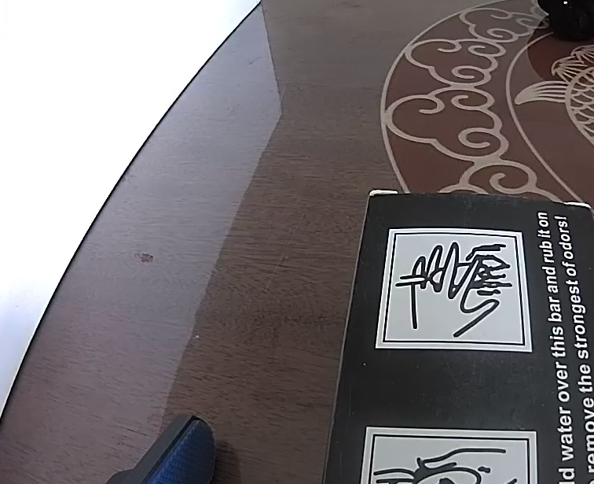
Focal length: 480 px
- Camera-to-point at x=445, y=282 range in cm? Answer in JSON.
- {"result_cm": 9.6}
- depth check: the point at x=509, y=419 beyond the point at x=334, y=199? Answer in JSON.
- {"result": false}
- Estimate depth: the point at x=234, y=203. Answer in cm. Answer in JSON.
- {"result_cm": 17.8}
